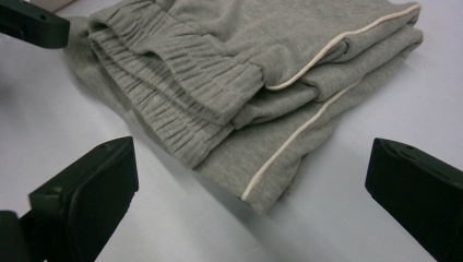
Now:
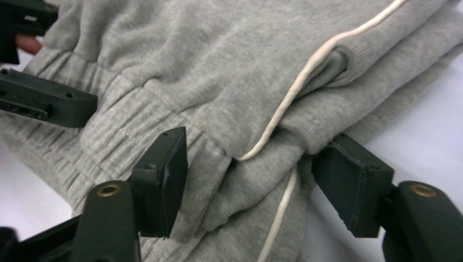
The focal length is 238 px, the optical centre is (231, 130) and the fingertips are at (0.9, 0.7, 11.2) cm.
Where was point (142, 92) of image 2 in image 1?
[201, 38]
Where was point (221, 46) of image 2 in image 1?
[257, 25]
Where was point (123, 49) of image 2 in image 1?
[189, 9]
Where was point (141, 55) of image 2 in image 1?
[199, 17]
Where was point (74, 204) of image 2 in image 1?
[137, 101]
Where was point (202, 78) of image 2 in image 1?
[242, 41]
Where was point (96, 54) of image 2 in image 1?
[169, 6]
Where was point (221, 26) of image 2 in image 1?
[257, 14]
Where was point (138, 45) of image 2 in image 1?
[200, 10]
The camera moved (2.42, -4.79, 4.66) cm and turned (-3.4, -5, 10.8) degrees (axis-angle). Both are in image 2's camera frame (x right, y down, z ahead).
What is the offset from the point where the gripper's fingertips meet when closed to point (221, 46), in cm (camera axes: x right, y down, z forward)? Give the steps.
In image 1: (257, 25)
Lens distortion: small
With the camera's turn undone = (257, 25) rotated by (3.4, 5, -10.8) degrees = (257, 1)
Parallax in y = 1 - 46 = -45 px
Pixels from centre = 1 - 130 = -129 px
Depth = (focal length * move down - pixels from centre * move ahead) / parallax = (238 * (-4.79) - (-129) * 4.66) / (-45) = (-1140.02 - (-601.14)) / (-45) = -538.88 / (-45) = 12.0 cm
Right of the camera = (x - centre x) * depth / focal length = (221 - 231) * 12.0 / 238 = -0.5 cm
Down from the camera = (y - centre y) * depth / focal length = (46 - 130) * 12.0 / 238 = -4.2 cm
Offset = (right, down, depth) - fingertips = (-0.5, -4.2, 12.0) - (0.9, 0.7, 11.2) = (-1.4, -4.9, 0.8) cm
Is that point where the fingertips would close? no
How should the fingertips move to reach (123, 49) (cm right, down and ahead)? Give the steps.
In image 1: (189, 9)
Lens distortion: small
With the camera's turn undone = (189, 9) rotated by (3.4, 5, -10.8) degrees = (186, 1)
Parallax in x = 186 - 123 = 63 px
Pixels from centre = 186 - 231 = -45 px
Depth = (focal length * move right - pixels from centre * move ahead) / parallax = (238 * 2.42 - (-45) * 4.66) / 63 = (575.96 - (-209.7)) / 63 = 785.66 / 63 = 12.5 cm
Right of the camera = (x - centre x) * depth / focal length = (123 - 231) * 12.5 / 238 = -5.7 cm
Down from the camera = (y - centre y) * depth / focal length = (49 - 130) * 12.5 / 238 = -4.3 cm
Offset = (right, down, depth) - fingertips = (-5.7, -4.3, 12.5) - (0.9, 0.7, 11.2) = (-6.6, -5.0, 1.3) cm
Is that point where the fingertips would close? no
